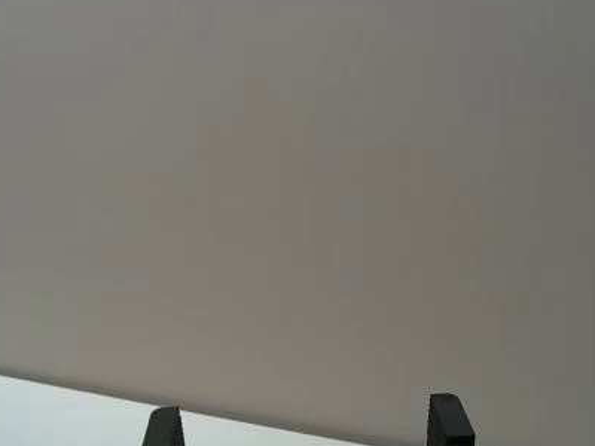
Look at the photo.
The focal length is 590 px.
Please tell me the depth of point column 153, row 339 as seen from the camera.
456 millimeters
Which is farther from the spot the photo was taken from, point column 234, row 397 or point column 146, row 39?
point column 234, row 397
Determine whether point column 503, row 295 is located at a distance greater than 800 millimeters from the camera. True or false?
false
Measure how far point column 234, row 397 and point column 153, row 339 are from each other.
79 millimeters
